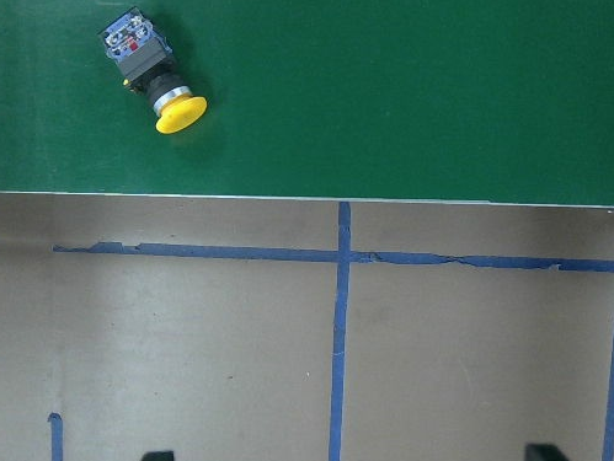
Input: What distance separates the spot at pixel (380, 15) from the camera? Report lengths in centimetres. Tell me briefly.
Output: Maybe 40.7cm.
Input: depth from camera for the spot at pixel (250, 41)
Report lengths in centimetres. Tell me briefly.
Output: Estimated at 41.1cm.
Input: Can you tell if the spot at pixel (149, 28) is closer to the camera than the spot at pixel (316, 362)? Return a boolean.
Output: true
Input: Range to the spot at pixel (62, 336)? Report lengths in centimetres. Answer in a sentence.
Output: That's 49.5cm.
